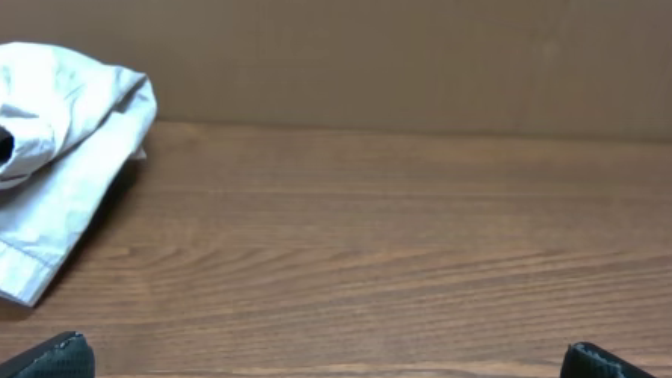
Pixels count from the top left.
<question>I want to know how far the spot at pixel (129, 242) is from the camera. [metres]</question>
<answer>approximately 0.39 m</answer>
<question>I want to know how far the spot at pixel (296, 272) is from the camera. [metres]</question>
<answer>approximately 0.38 m</answer>
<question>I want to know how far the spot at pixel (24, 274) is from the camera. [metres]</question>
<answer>approximately 0.30 m</answer>
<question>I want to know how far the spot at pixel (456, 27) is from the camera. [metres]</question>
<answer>approximately 0.58 m</answer>
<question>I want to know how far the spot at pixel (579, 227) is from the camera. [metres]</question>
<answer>approximately 0.49 m</answer>
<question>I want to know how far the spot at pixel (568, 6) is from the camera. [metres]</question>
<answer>approximately 0.58 m</answer>
